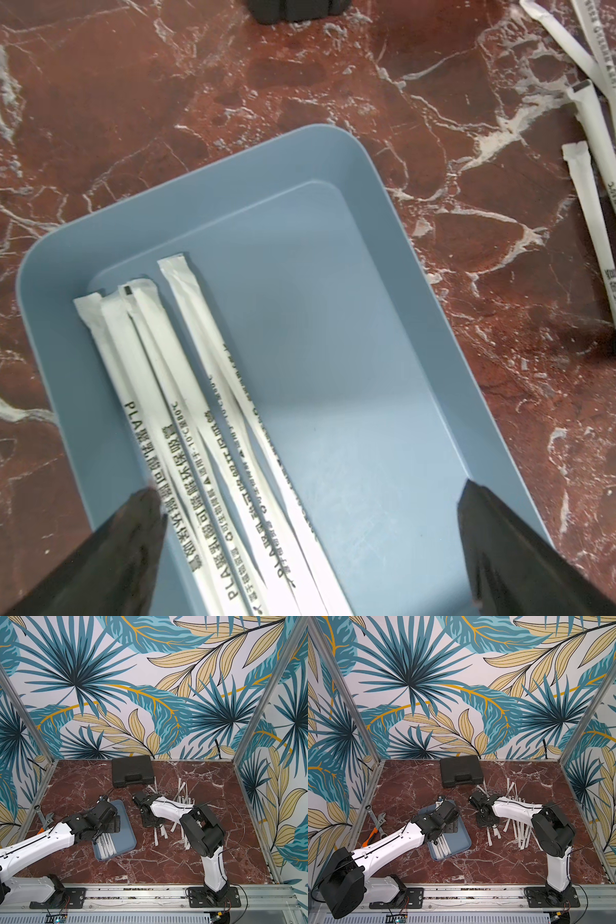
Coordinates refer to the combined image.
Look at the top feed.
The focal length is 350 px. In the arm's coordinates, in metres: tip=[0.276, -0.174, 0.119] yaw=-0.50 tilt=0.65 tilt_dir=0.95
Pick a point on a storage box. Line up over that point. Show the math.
Storage box: at (357, 348)
Spot straight below the gripper: (294, 435)
Offset right in the image ≈ 0.036 m
Offset up in the image ≈ 0.046 m
Image right, in the arm's axes = (cos(yaw), sin(yaw)) = (cos(-0.50), sin(-0.50)) = (0.878, -0.479)
Image up, in the arm's axes = (-sin(yaw), cos(yaw)) = (0.479, 0.878)
Move = offset right × image right + offset up × image up = 0.036 × (0.878, -0.479) + 0.046 × (0.479, 0.878) = (0.054, 0.023) m
Target = tip + move = (0.276, -0.174) + (0.054, 0.023) = (0.330, -0.151) m
Length of the move = √(0.054² + 0.023²) = 0.059 m
Lined up before moving (within 0.02 m)? 0.059 ≥ 0.02, so no
